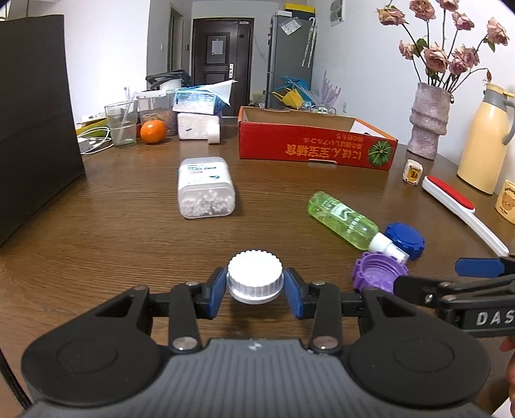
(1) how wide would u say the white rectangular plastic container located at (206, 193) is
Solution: approx. 0.061 m
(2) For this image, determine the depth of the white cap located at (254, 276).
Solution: approx. 0.147 m
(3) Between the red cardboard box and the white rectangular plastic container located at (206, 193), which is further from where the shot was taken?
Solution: the red cardboard box
